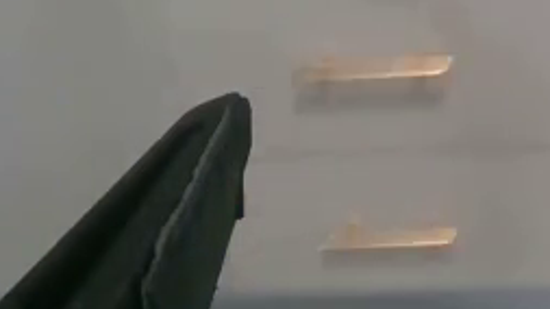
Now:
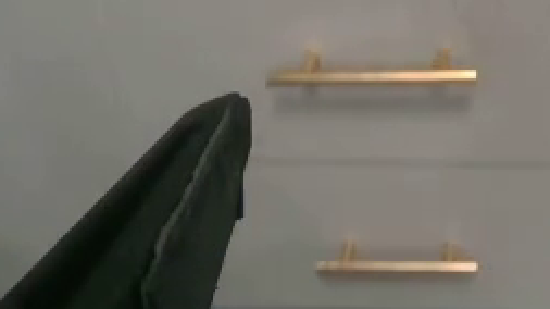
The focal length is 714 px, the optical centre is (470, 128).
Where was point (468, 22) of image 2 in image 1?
[440, 29]
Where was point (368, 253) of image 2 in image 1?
[362, 237]
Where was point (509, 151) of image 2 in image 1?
[474, 136]
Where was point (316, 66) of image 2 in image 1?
[327, 67]
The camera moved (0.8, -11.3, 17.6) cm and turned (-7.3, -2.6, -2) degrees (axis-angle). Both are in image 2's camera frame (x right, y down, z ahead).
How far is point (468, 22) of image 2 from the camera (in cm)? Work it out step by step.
Match in image 1: (440, 29)
Lens distortion: small
Without the rotation = (440, 29) rotated by (7.3, 2.6, 2) degrees = (477, -66)
Shift in y = -66 - 22 = -88 px
Pixels from centre = -66 - 128 = -194 px
Depth = (focal length · move down - pixels from centre · move ahead) / shift = (714 · (-11.3) - (-194) · 17.6) / (-88) = (-8068.2 - (-3414.4)) / (-88) = -4653.8 / (-88) = 52.9 cm
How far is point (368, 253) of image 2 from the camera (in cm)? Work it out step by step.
Match in image 1: (362, 237)
Lens distortion: small
Without the rotation = (362, 237) rotated by (7.3, 2.6, 2) degrees = (394, 142)
Shift in y = 142 - 253 = -111 px
Pixels from centre = 142 - 128 = 14 px
Depth = (focal length · move down - pixels from centre · move ahead) / shift = (714 · (-11.3) - 14 · 17.6) / (-111) = (-8068.2 - 246.4) / (-111) = -8314.6 / (-111) = 74.9 cm
